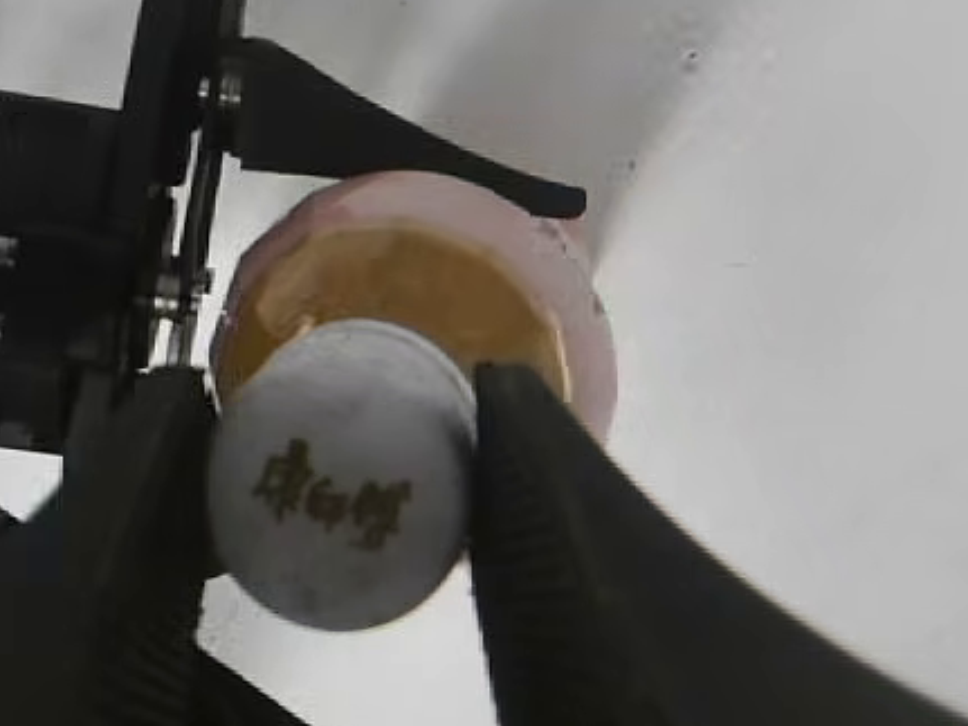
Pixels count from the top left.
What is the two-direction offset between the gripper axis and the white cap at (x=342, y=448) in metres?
0.001 m to the left, then 0.015 m up
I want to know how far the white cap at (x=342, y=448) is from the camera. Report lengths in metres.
0.096 m
